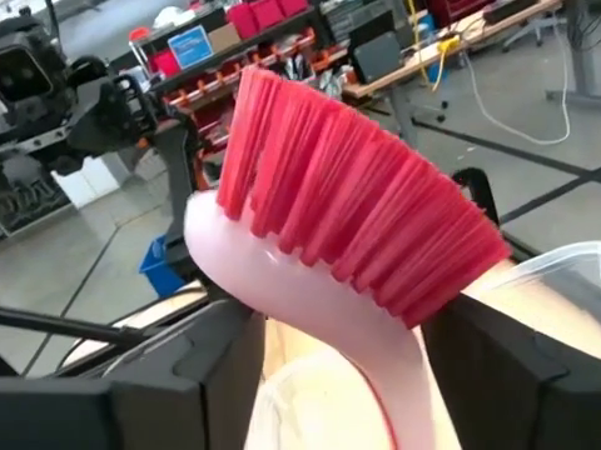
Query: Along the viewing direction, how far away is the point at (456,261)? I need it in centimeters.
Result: 8.2 cm
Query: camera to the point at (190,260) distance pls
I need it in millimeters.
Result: 587 mm
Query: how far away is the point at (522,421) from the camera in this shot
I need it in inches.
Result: 2.5 in
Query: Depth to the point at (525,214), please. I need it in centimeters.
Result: 183.4 cm
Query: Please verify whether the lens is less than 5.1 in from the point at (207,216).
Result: yes
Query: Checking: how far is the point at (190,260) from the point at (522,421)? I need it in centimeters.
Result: 56.0 cm
